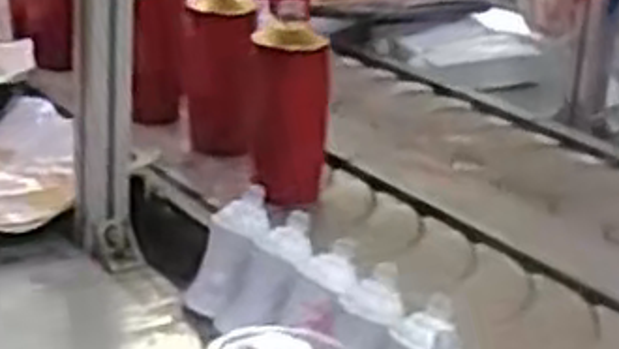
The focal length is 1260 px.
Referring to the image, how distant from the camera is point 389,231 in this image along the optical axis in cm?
126.0

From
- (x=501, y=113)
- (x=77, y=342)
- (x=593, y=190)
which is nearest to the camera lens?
(x=77, y=342)

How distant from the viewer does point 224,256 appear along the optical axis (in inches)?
43.57

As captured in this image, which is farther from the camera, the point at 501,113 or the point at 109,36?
the point at 501,113

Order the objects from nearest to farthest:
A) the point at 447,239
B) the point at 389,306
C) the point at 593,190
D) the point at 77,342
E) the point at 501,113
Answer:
the point at 389,306 → the point at 77,342 → the point at 447,239 → the point at 593,190 → the point at 501,113

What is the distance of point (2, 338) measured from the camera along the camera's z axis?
3.449 feet

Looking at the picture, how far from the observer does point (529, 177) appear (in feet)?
4.611

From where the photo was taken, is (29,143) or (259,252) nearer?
(259,252)

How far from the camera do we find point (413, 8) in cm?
203.6

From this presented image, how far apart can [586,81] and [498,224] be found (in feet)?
1.365

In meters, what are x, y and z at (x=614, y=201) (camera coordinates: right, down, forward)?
(0.328, 0.029, 1.352)

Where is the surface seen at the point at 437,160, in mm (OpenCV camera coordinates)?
(148, -16, 1445)

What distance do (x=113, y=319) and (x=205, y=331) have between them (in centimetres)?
8.3

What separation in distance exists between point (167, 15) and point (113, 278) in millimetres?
437

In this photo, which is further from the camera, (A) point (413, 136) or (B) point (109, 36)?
(A) point (413, 136)

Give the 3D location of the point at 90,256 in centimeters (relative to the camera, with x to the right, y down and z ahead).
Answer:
(-20.9, 7.8, 120.1)

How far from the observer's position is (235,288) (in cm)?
108.2

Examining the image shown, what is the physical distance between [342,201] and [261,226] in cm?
23.8

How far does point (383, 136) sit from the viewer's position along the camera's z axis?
4.934 feet

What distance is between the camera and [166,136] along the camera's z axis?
1523 millimetres

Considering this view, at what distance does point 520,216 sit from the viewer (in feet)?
4.228

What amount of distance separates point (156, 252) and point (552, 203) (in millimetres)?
431

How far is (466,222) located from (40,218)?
0.415m
